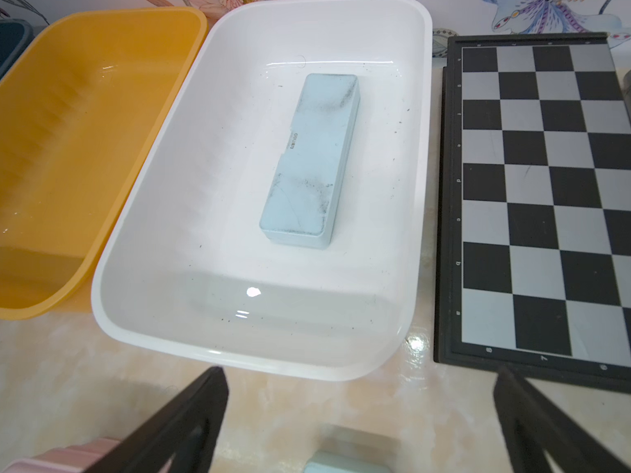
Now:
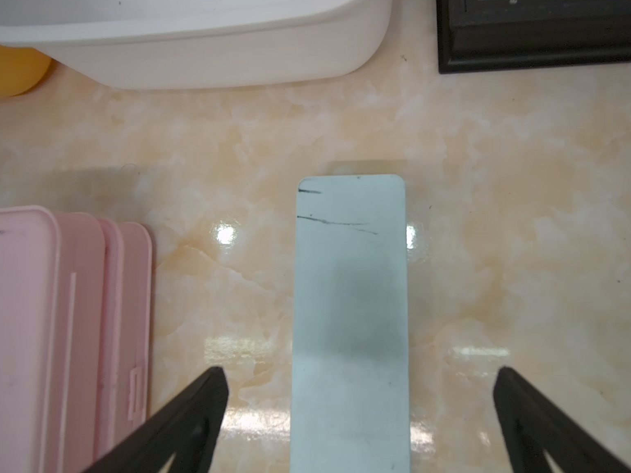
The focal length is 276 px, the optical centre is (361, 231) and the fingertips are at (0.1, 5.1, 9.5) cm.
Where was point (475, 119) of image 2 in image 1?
[462, 413]
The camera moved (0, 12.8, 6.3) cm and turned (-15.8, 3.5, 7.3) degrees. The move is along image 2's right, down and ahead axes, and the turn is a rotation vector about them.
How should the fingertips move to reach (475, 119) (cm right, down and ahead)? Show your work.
In image 1: (462, 413)
Lens distortion: small, but non-square pixels can throw off triangulation
Estimated depth ≈ 18.4 cm
Right of the camera ≈ 7.6 cm
Down from the camera ≈ -7.0 cm
Offset = (right, down, depth) - fingertips = (7.6, -7.0, 18.4) - (0.1, 5.1, 9.5) = (7.5, -12.1, 8.9) cm
Between the fingers? no
